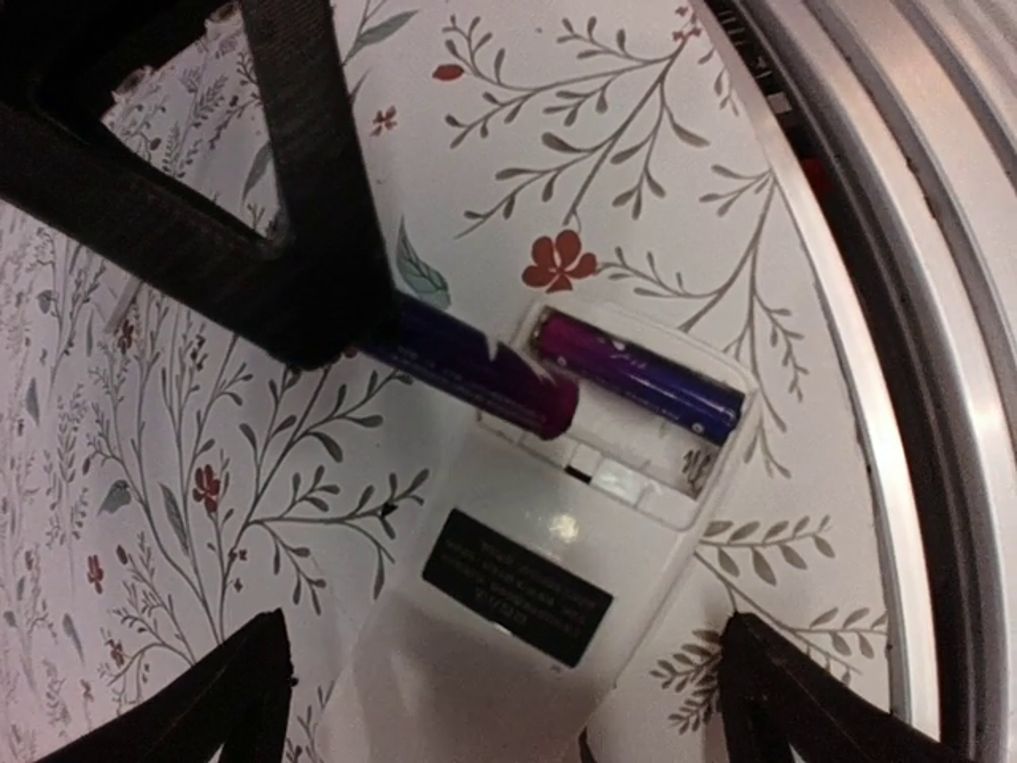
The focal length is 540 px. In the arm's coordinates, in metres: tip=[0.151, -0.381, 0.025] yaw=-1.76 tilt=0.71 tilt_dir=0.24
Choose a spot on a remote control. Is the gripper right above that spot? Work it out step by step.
Remote control: at (525, 603)
Spot straight below the gripper: (514, 641)
Error right in the picture ≈ 0.002 m
Error up in the picture ≈ 0.009 m
Picture right, in the arm's axes = (cos(yaw), sin(yaw)) = (cos(-1.76), sin(-1.76)) = (-0.188, -0.982)
Picture up, in the arm's axes = (-sin(yaw), cos(yaw)) = (0.982, -0.188)
Move = error right × picture right + error up × picture up = 0.002 × (-0.188, -0.982) + 0.009 × (0.982, -0.188) = (0.008, -0.004) m
Target = tip + move = (0.151, -0.381) + (0.008, -0.004) = (0.159, -0.385) m
Length of the move = √(0.008² + (-0.004)²) = 0.009 m
Lined up (within 0.02 m)? 0.009 < 0.02, so yes
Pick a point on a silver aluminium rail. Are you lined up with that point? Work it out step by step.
Silver aluminium rail: at (968, 333)
Spot straight below the gripper: (514, 641)
Error right in the picture ≈ 0.103 m
Error up in the picture ≈ 0.059 m
Picture right, in the arm's axes = (cos(yaw), sin(yaw)) = (cos(-1.76), sin(-1.76)) = (-0.188, -0.982)
Picture up, in the arm's axes = (-sin(yaw), cos(yaw)) = (0.982, -0.188)
Move = error right × picture right + error up × picture up = 0.103 × (-0.188, -0.982) + 0.059 × (0.982, -0.188) = (0.039, -0.112) m
Target = tip + move = (0.151, -0.381) + (0.039, -0.112) = (0.190, -0.493) m
Length of the move = √(0.039² + (-0.112)²) = 0.119 m
Lined up (within 0.02 m)? 0.119 ≥ 0.02, so no
